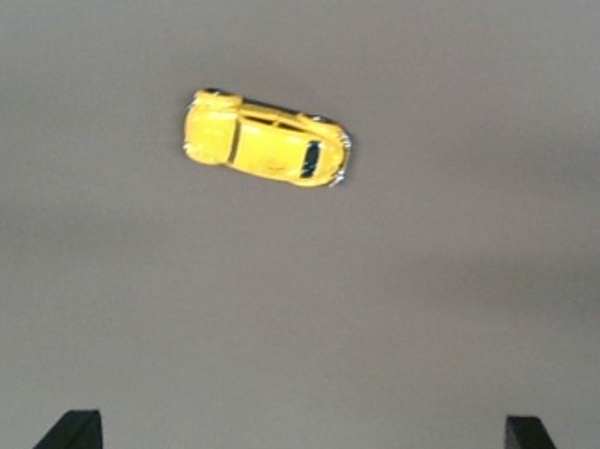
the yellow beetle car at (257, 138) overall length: 11 centimeters.
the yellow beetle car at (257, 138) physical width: 5 centimeters.
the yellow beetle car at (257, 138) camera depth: 43 centimeters.
